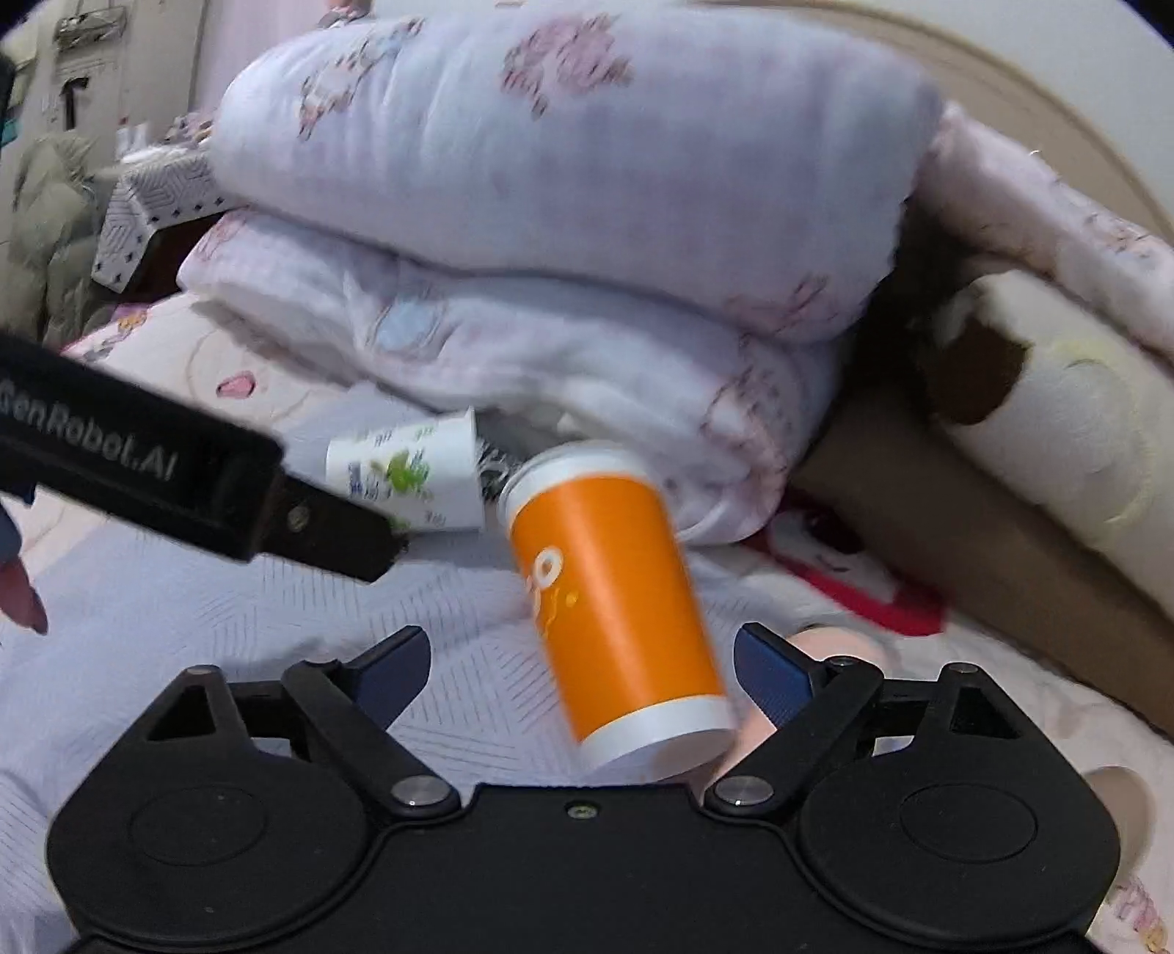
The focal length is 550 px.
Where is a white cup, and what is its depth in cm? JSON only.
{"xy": [412, 478], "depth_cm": 26.3}
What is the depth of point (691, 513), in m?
0.32
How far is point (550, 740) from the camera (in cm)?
21.9
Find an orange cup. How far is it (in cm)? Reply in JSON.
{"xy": [617, 595], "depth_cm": 20.9}
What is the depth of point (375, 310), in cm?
38.4
